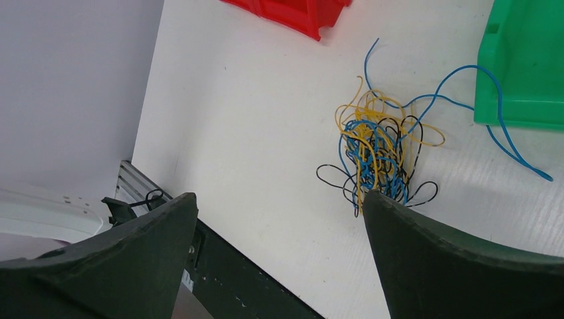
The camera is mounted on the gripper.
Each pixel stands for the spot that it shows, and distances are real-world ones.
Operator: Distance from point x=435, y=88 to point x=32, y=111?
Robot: 29.3in
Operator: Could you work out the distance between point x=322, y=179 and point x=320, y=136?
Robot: 2.1in
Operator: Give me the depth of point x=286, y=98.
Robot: 16.1in
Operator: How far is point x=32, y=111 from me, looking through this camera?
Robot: 23.4in
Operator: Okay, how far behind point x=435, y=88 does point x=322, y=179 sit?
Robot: 3.0in
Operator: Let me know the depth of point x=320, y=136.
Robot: 14.5in
